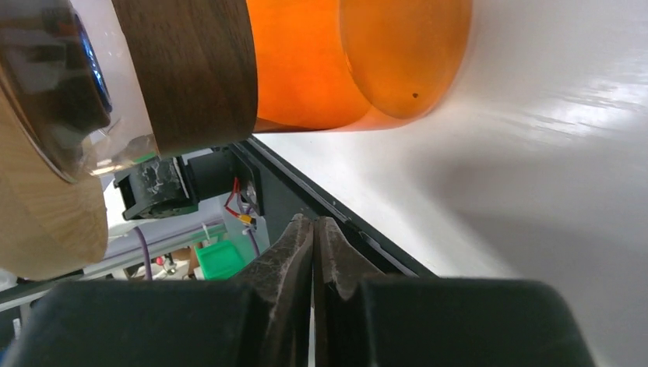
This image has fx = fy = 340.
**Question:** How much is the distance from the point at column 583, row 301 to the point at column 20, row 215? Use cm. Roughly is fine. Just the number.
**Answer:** 15

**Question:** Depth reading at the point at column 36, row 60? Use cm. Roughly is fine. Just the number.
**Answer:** 7

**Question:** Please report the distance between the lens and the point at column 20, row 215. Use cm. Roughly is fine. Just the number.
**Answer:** 7

